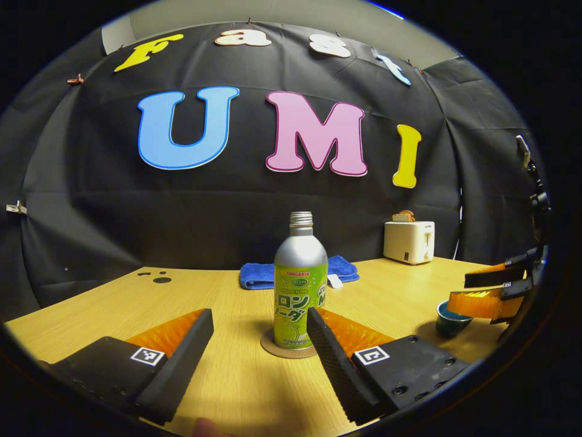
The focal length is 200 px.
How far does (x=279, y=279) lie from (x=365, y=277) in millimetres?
395

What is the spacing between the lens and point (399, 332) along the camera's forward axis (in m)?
0.208

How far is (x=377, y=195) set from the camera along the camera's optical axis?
637 millimetres

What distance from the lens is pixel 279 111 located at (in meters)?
0.484

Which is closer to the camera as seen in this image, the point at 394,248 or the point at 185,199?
the point at 185,199

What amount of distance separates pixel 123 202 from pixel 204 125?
1.157 feet

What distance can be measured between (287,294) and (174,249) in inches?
18.13

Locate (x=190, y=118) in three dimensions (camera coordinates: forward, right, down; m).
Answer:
(0.424, -0.268, -0.328)

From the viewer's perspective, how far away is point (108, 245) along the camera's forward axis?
403 millimetres

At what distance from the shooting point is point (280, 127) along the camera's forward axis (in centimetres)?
49.4

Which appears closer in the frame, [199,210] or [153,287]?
[153,287]

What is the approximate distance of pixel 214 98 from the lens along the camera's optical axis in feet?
1.407

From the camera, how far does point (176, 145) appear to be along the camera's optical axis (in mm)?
428

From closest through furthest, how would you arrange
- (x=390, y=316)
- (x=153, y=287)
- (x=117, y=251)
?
(x=390, y=316)
(x=153, y=287)
(x=117, y=251)

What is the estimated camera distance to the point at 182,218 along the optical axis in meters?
0.483

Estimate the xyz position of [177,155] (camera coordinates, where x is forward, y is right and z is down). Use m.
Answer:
(0.436, -0.301, -0.201)

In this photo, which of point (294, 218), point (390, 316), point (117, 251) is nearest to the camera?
point (294, 218)

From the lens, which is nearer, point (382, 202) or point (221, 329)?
point (221, 329)

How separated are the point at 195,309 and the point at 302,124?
1.928 ft

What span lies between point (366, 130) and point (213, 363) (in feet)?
2.497

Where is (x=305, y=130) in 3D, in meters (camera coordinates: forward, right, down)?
(0.513, 0.051, -0.288)

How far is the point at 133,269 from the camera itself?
45.3 cm

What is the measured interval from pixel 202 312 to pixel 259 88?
63.3 cm
